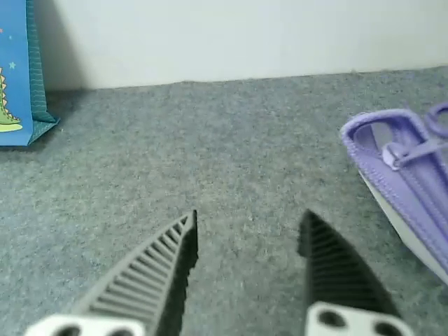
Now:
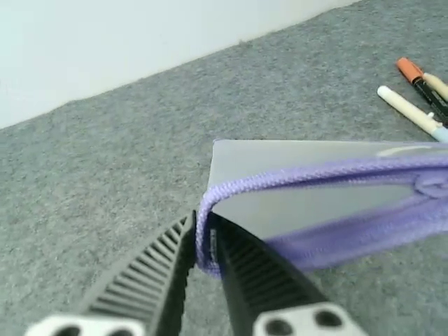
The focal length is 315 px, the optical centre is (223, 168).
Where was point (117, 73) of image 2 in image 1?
[234, 68]
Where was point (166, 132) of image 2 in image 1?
[262, 132]
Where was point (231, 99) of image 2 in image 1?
[329, 120]
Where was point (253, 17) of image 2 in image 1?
[373, 52]
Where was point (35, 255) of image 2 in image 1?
[133, 196]
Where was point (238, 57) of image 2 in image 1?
[346, 85]
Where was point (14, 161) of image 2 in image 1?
[132, 116]
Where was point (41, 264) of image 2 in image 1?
[137, 205]
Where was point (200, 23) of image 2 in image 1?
[322, 45]
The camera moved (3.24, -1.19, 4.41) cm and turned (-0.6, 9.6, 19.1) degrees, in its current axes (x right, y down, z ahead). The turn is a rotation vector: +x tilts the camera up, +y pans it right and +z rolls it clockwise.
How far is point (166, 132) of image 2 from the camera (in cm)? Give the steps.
Match in image 1: (262, 132)
Lens distortion: small
With the camera's turn undone = (262, 132) rotated by (0.6, -9.6, -19.1) degrees = (196, 127)
Disparity in x = 196 - 166 = 30 px
Pixels from centre = 196 - 223 = -27 px
Depth = (focal length * move right - pixels from centre * move ahead) / disparity = (315 * 3.24 - (-27) * 4.41) / 30 = (1020.6 - (-119.07)) / 30 = 1139.67 / 30 = 38.0 cm
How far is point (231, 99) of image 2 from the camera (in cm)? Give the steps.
Match in image 1: (329, 120)
Lens distortion: small
With the camera's turn undone = (329, 120) rotated by (0.6, -9.6, -19.1) degrees = (253, 96)
Disparity in x = 253 - 231 = 22 px
Pixels from centre = 253 - 223 = 30 px
Depth = (focal length * move right - pixels from centre * move ahead) / disparity = (315 * 3.24 - 30 * 4.41) / 22 = (1020.6 - 132.3) / 22 = 888.3 / 22 = 40.4 cm
